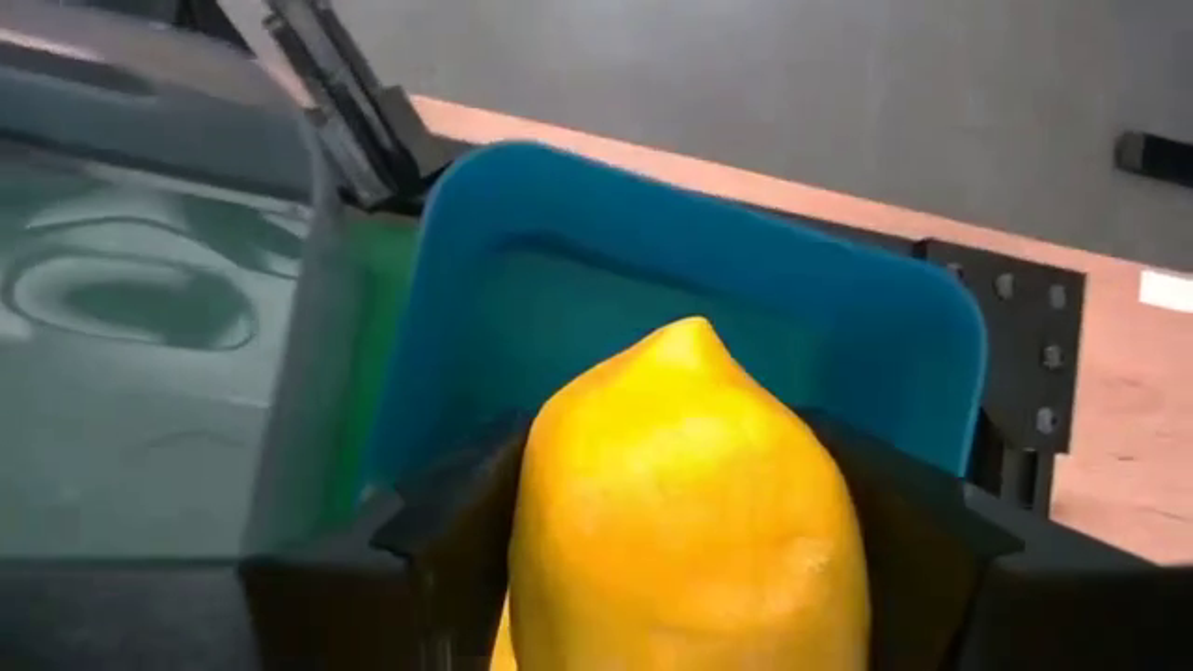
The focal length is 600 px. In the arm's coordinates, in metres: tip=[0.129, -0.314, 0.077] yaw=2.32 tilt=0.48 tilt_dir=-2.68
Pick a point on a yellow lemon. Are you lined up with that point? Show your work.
Yellow lemon: at (690, 504)
Where the gripper would land: (649, 439)
Gap right in the image ~ -0.004 m
Gap up in the image ~ -0.004 m
Image right, in the arm's axes = (cos(yaw), sin(yaw)) = (cos(2.32), sin(2.32)) = (-0.681, 0.732)
Image up, in the arm's axes = (-sin(yaw), cos(yaw)) = (-0.732, -0.681)
Move = gap right * image right + gap up * image up = -0.004 * (-0.681, 0.732) + (-0.004) * (-0.732, -0.681) = (0.006, 0.000) m
New position = tip + move = (0.129, -0.314) + (0.006, 0.000) = (0.135, -0.314) m
Length of the move = sqrt(0.006**2 + 0.000**2) = 0.006 m
Lined up (within 0.02 m)? 0.006 < 0.02, so yes
